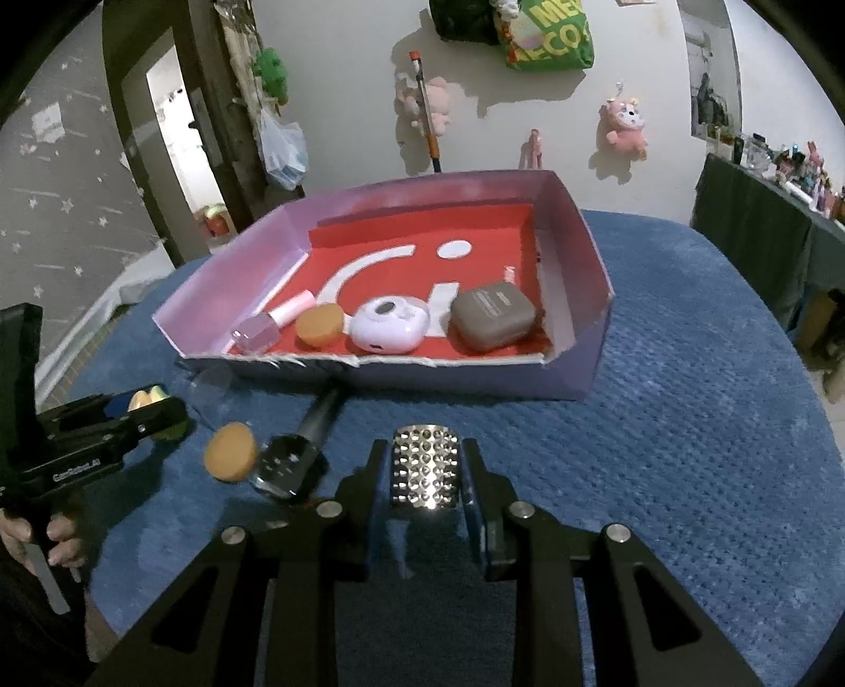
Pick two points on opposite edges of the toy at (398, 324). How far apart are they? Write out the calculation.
Physical size ~ 5.1 cm
Opposite edges: (351, 321), (428, 327)
Apparent size = sqrt((428 - 351)**2 + (327 - 321)**2) = 77 px
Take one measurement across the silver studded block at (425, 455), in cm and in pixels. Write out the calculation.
Physical size ~ 3.1 cm
Opposite edges: (425, 424), (425, 508)
Apparent size = 508 - 424 = 84 px
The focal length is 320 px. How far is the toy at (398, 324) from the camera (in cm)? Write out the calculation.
Distance from the camera = focal length * physical size / apparent size = 320 * 5.1 / 77 = 21.2 cm
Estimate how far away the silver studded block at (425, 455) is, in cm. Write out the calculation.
Distance from the camera = focal length * physical size / apparent size = 320 * 3.1 / 84 = 11.8 cm
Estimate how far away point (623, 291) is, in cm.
21.7
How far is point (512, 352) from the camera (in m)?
0.189
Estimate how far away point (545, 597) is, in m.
0.047
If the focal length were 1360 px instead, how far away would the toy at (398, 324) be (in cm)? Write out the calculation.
Distance from the camera = focal length * physical size / apparent size = 1360 * 5.1 / 77 = 90.1 cm
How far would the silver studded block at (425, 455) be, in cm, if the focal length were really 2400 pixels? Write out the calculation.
Distance from the camera = focal length * physical size / apparent size = 2400 * 3.1 / 84 = 88.6 cm
